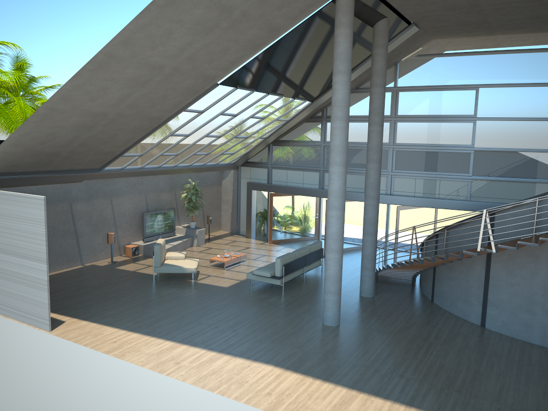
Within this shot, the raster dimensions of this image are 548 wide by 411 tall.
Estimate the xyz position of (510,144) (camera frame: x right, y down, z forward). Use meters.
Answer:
(6.98, -1.79, 13.99)

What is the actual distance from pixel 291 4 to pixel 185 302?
7.12m

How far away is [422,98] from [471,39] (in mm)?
2165

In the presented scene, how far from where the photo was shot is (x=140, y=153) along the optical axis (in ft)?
44.3

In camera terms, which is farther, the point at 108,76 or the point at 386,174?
the point at 386,174

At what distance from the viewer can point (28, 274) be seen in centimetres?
977

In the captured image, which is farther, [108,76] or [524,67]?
[524,67]

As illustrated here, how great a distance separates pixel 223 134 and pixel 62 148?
5.11m

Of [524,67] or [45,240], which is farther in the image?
[524,67]

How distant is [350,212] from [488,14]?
7.91 m

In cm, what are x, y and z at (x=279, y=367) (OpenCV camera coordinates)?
(10, 285, 834)

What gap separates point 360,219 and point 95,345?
10997 mm

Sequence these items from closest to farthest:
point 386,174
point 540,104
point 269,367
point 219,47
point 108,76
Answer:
point 269,367
point 108,76
point 219,47
point 540,104
point 386,174

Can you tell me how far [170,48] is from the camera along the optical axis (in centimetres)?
882

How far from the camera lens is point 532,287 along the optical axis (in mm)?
9543

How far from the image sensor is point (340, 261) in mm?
10143

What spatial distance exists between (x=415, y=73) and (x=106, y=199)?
1062cm

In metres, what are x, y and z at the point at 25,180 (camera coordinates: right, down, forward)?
(-6.10, -0.63, 11.67)

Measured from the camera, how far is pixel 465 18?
11940 mm

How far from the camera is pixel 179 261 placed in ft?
44.7

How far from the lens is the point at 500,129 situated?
14.1m

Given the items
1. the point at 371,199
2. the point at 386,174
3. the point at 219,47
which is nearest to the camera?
the point at 219,47

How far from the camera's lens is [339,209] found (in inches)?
392
